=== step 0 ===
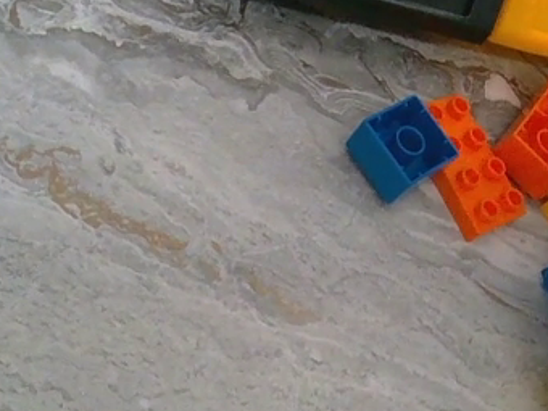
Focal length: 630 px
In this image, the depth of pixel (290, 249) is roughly 24 cm.
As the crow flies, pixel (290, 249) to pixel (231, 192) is 3 cm.
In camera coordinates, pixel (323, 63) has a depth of 28 cm.
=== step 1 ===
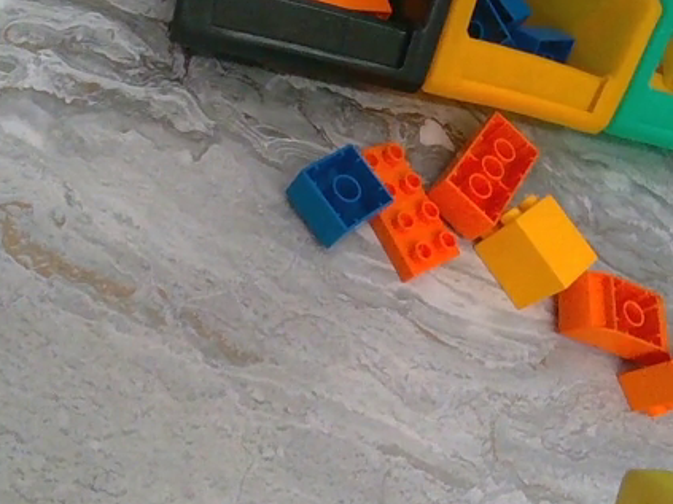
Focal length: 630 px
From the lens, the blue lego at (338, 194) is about 26 cm away.
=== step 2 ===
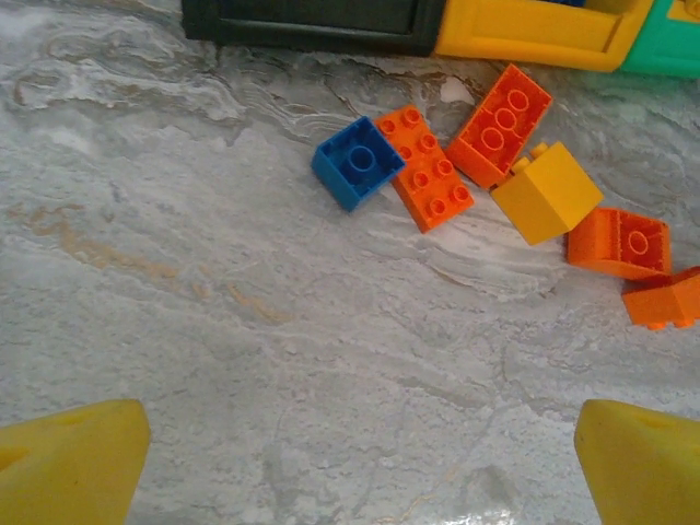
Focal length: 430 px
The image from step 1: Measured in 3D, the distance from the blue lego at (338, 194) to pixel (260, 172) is 4 cm.
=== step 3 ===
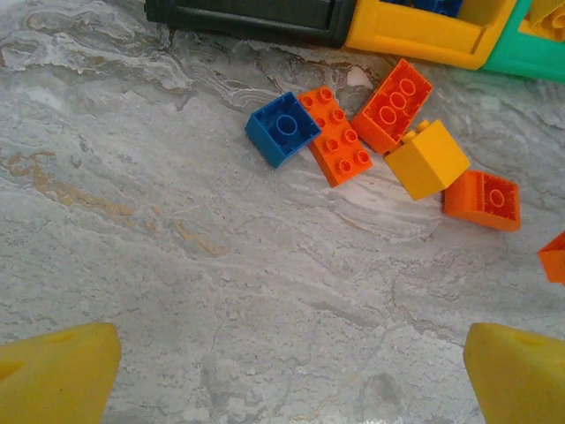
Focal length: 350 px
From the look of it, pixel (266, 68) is 23 cm from the camera.
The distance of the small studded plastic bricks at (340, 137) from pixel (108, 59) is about 15 cm.
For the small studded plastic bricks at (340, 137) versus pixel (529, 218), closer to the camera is the small studded plastic bricks at (340, 137).
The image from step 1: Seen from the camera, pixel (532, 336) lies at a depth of 31 cm.
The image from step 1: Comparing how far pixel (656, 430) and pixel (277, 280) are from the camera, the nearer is pixel (277, 280).
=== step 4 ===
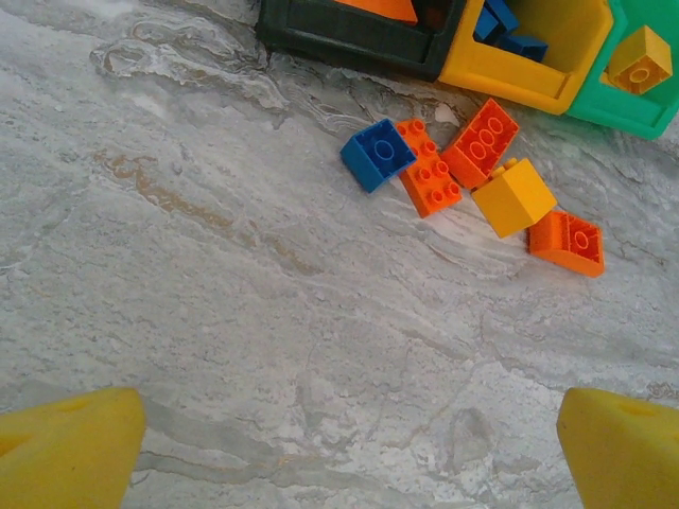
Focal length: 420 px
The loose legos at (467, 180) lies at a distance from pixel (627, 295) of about 17 cm.
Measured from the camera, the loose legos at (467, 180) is 28 cm away.
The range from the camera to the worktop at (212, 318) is 20 cm.
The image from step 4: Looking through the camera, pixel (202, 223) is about 21 cm away.
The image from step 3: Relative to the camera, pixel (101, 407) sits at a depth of 9 cm.
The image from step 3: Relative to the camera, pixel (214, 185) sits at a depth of 20 cm.
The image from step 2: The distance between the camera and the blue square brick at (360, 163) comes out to 21 cm.
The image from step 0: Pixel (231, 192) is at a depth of 24 cm.
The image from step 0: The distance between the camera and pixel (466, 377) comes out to 24 cm.
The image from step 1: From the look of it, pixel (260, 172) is 27 cm from the camera.
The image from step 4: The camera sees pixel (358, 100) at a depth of 28 cm.
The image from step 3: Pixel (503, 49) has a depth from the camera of 26 cm.
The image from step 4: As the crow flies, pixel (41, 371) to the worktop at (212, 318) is 7 cm.
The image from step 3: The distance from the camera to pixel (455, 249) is 25 cm.
